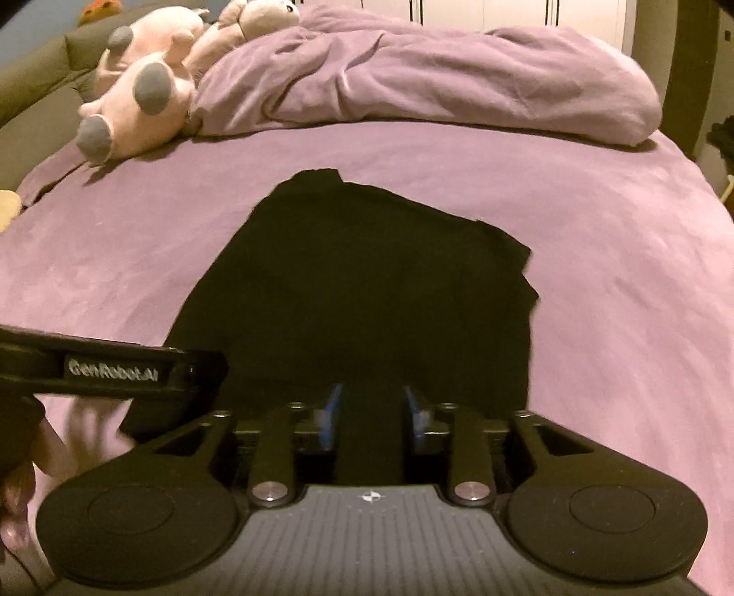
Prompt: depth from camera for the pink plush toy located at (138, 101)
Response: I'd estimate 43.1cm.

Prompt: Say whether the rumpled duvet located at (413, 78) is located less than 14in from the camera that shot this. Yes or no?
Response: no

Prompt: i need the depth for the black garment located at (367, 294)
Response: 20.1cm from the camera.

